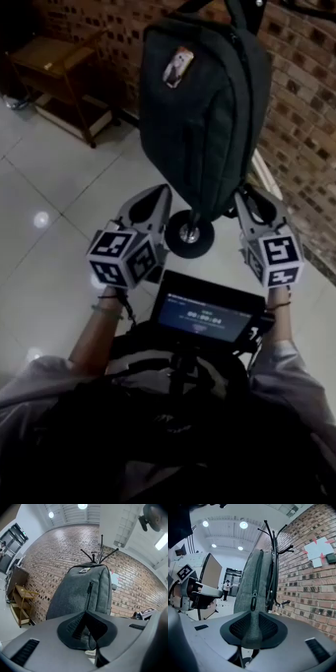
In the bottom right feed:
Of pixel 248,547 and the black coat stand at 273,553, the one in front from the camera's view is the black coat stand at 273,553.
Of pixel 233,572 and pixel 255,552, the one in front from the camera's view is pixel 255,552.
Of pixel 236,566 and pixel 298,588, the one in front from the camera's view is pixel 298,588.
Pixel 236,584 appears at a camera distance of 16.8 ft.
